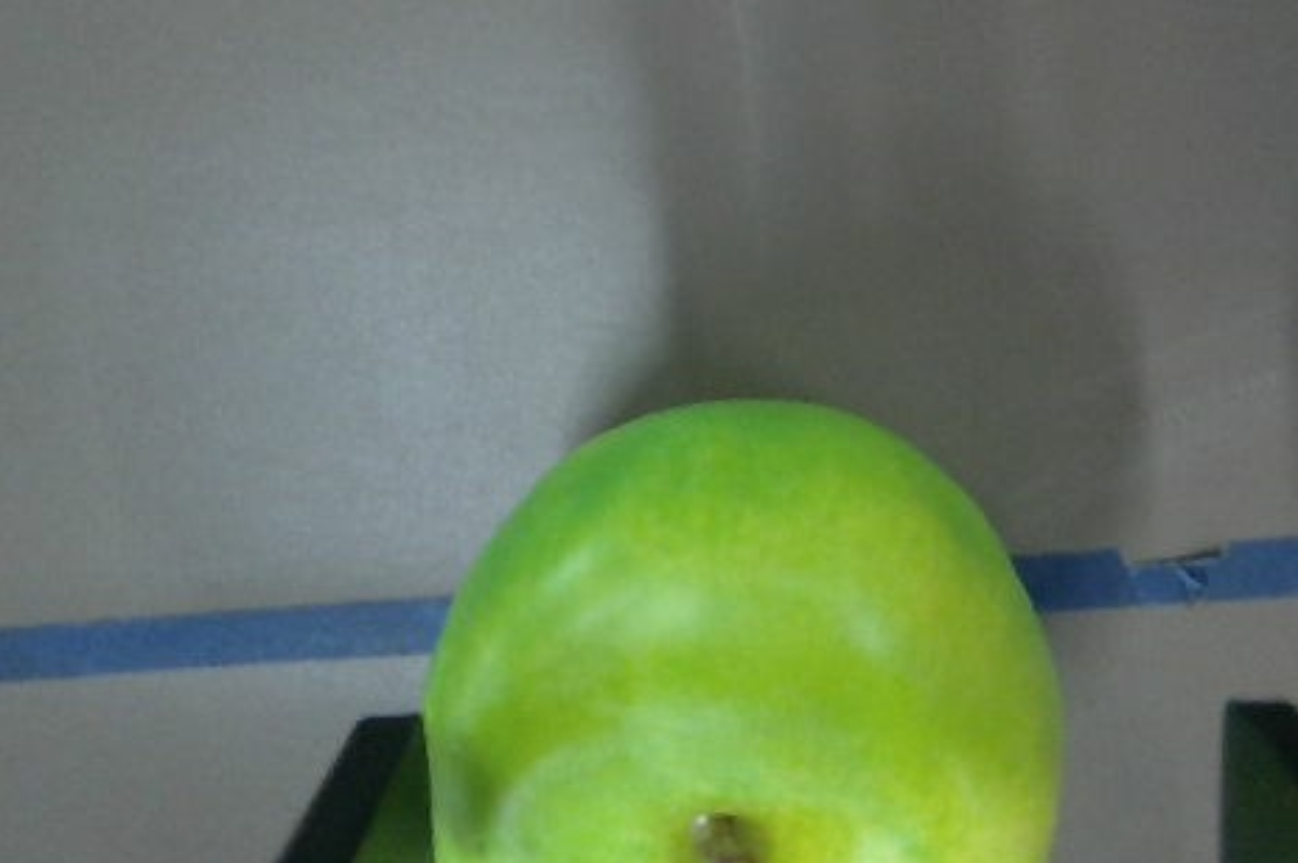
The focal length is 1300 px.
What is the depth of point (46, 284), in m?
0.206
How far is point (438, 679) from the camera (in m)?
0.157
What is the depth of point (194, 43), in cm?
19.5
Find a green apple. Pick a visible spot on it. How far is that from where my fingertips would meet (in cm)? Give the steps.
Where the fingertips would meet: at (816, 738), depth ≈ 16.0 cm
Green apple: at (744, 682), depth ≈ 14.0 cm
Ahead = object depth - fingertip depth = 14.0 - 16.0 = -2.0 cm
Right of the fingertips ≈ -0.9 cm
Down from the fingertips ≈ -1.3 cm
Straight-line distance = sqrt(ahead^2 + right^2 + down^2) = sqrt((-2.0)^2 + (-0.9)^2 + (-1.3)^2) = 2.5 cm
